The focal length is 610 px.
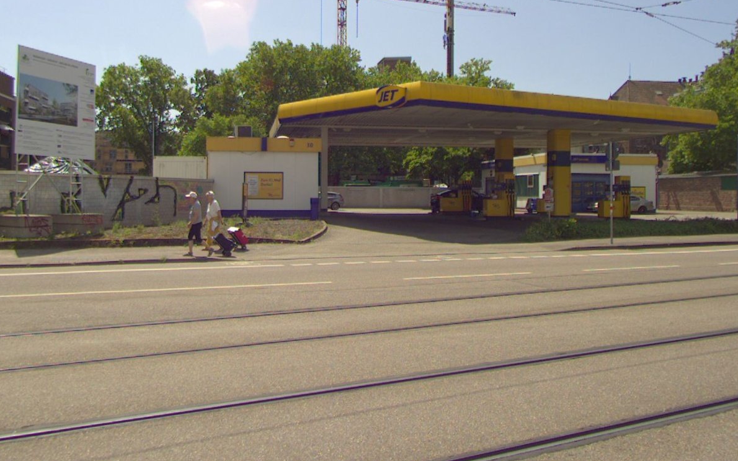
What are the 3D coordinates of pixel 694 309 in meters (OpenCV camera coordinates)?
(4.10, 0.94, 8.51)

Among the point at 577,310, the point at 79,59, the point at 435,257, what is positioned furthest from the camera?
the point at 79,59

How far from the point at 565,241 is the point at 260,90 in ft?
165

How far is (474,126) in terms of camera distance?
3600 centimetres

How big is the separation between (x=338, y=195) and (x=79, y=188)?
31.5m

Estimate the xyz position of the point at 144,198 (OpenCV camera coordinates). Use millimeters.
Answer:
(-8595, -1161, 22427)

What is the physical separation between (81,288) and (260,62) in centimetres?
6392

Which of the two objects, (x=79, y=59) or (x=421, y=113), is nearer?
(x=79, y=59)

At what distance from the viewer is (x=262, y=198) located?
1092 inches

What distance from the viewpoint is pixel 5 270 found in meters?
10.7

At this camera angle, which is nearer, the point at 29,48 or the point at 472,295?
the point at 472,295

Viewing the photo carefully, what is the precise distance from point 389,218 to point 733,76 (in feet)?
160

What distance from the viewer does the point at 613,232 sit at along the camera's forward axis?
77.8ft

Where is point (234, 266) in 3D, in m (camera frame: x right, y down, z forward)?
(-2.66, 0.69, 11.83)

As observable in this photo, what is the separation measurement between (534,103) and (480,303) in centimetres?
1984

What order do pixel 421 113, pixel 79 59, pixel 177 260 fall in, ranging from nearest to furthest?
pixel 177 260
pixel 79 59
pixel 421 113

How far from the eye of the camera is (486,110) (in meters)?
28.7

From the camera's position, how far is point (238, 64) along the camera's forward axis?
7140 centimetres

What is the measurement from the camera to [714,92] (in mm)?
61598

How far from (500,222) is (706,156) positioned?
173 ft

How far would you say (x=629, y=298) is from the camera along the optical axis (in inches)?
362

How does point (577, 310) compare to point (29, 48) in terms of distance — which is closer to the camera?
point (577, 310)

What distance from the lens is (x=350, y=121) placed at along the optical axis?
3172 cm
